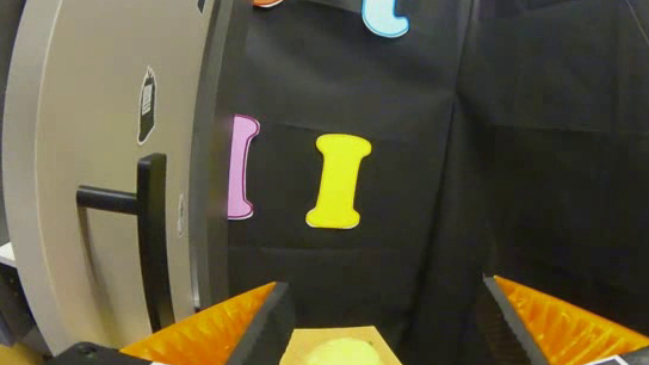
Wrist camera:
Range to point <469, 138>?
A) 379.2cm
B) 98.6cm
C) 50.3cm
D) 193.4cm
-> B) 98.6cm
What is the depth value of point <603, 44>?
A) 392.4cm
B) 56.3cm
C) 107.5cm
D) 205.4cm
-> B) 56.3cm
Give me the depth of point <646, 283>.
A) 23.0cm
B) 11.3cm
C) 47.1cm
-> C) 47.1cm
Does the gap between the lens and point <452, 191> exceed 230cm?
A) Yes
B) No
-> B) No
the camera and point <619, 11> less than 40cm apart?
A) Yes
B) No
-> B) No
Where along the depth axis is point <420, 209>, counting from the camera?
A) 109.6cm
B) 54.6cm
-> A) 109.6cm
